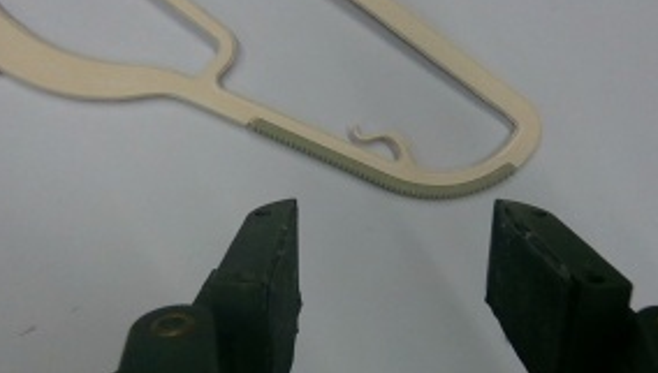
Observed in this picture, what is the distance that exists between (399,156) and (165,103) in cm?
10.4

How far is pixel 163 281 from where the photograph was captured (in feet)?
0.684

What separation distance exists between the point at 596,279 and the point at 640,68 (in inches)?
8.62

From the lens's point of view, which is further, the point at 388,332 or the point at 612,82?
the point at 612,82

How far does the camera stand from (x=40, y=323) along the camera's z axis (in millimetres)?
202

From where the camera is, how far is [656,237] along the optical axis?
0.227 m

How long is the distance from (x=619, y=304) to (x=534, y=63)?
0.642 ft

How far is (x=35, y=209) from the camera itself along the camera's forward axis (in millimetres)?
210

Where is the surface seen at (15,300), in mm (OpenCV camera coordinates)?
(-125, 45, 203)

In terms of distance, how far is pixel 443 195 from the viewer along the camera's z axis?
222 millimetres

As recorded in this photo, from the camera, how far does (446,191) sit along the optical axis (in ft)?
0.725

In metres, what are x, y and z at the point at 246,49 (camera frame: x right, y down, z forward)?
(-0.036, -0.061, 0.229)

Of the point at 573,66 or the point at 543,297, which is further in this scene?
the point at 573,66

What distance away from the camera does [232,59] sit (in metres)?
0.227

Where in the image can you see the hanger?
[214, 91]

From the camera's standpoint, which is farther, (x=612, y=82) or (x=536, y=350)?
(x=612, y=82)

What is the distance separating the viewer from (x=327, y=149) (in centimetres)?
22.0

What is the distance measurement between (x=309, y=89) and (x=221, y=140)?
1.77 inches
